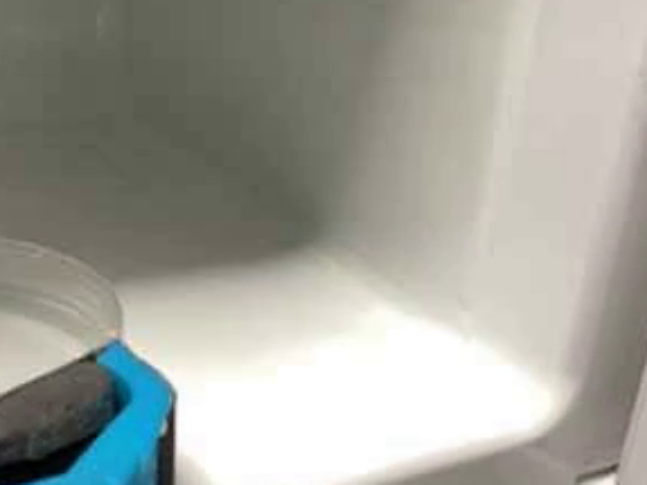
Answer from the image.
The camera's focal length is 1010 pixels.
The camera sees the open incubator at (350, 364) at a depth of 267 millimeters.
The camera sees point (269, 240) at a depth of 343 millimeters.
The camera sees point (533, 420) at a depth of 247 millimeters.
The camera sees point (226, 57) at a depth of 377 millimeters.
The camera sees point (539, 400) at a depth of 250 millimeters.
